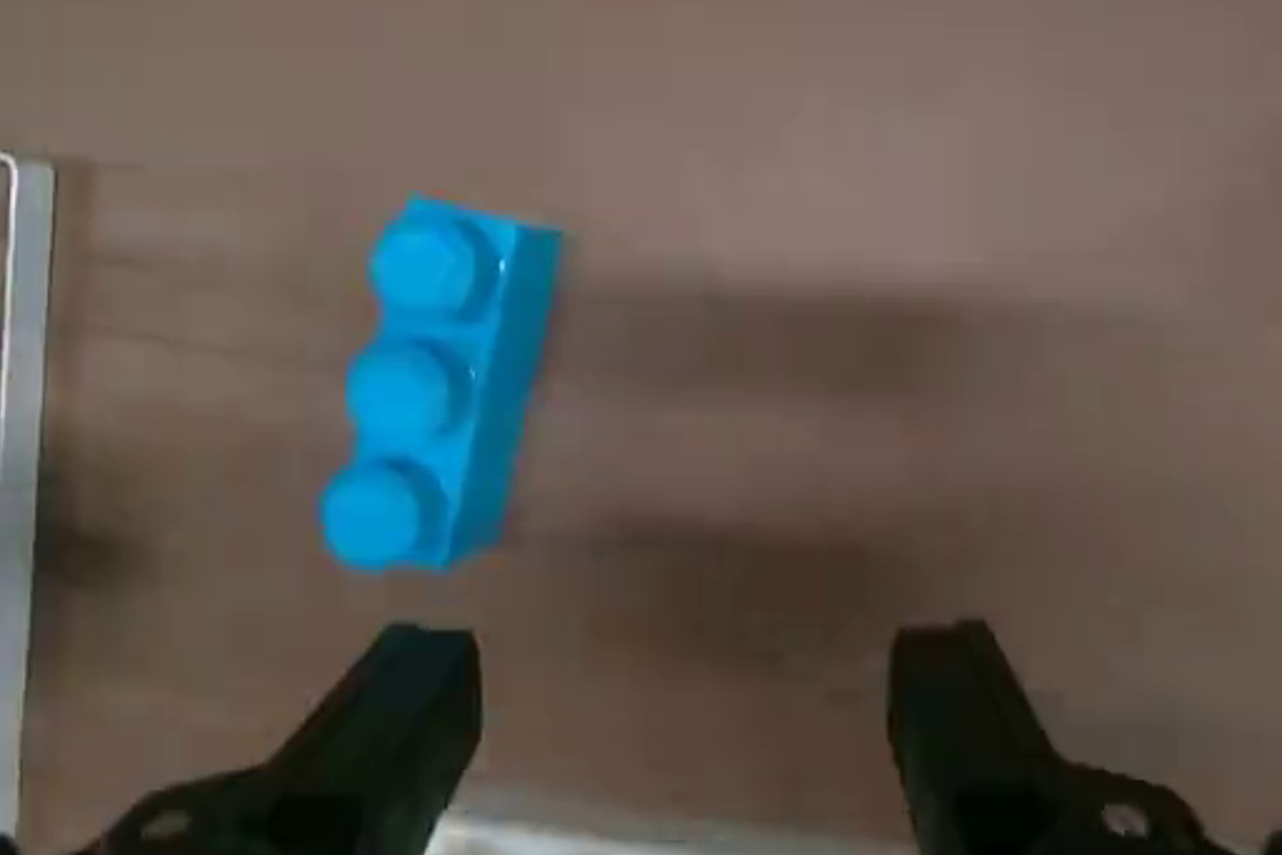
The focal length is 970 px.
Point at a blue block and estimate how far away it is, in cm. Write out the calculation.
Position in the image: (463, 278)
Opposite edges: (404, 563), (474, 213)
Size in pixels = √((474 − 404)² + (563 − 213)²) = 357 px
True size ≈ 8.8 cm
Distance from the camera = focal length × true size / size in pixels = 970 × 8.8 / 357 = 23.9 cm
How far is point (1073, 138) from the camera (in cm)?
26.5
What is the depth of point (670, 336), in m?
0.280
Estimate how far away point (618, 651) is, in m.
0.286
